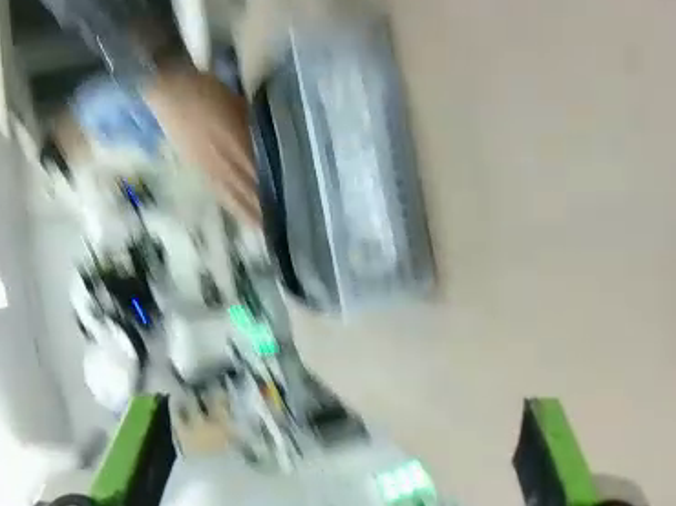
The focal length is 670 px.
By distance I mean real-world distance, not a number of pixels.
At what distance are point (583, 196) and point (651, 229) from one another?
0.052 m

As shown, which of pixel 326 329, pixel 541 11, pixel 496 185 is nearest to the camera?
pixel 541 11

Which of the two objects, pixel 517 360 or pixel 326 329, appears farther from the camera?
pixel 326 329

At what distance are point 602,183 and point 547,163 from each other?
49 millimetres

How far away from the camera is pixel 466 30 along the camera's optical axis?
0.381 m

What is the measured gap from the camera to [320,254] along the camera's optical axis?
0.487m

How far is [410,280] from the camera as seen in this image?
47.4 centimetres

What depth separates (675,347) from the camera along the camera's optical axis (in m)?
0.261

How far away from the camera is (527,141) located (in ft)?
1.144

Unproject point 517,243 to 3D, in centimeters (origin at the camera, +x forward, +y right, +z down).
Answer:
(39.4, 10.9, -0.5)

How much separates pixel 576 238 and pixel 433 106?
17.9cm

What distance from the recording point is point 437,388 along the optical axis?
54.5 centimetres

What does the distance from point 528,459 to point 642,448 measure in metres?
0.220

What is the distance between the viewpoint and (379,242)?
18.27 inches

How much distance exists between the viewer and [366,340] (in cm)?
72.5

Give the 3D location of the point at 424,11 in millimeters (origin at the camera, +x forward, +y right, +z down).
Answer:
(435, 61, -165)

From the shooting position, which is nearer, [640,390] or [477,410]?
[640,390]

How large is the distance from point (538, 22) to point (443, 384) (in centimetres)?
31.6

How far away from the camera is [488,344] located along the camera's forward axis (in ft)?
1.470

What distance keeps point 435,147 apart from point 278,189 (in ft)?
0.396

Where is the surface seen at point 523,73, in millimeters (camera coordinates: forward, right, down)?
(330, 98, -92)

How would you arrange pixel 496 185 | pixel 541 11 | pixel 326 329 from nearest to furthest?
pixel 541 11
pixel 496 185
pixel 326 329

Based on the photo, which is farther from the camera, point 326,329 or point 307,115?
point 326,329
